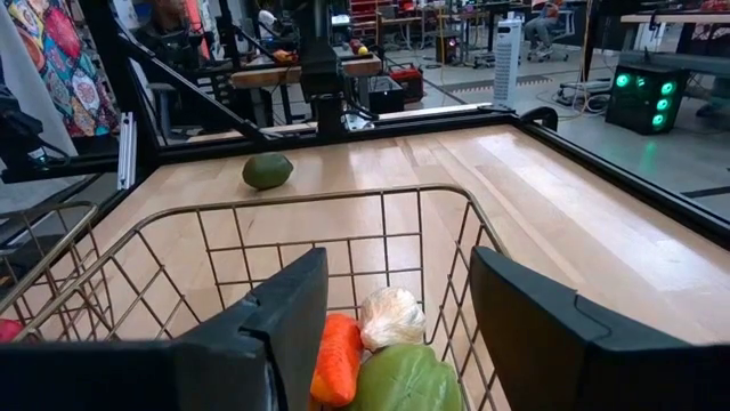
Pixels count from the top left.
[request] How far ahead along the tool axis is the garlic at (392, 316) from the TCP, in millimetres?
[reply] 90mm
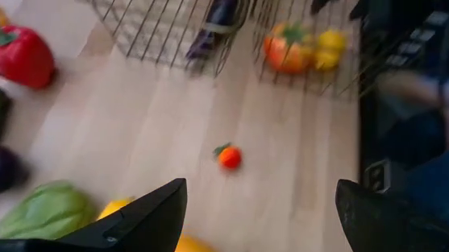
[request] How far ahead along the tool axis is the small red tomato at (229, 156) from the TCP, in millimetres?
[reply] 225mm
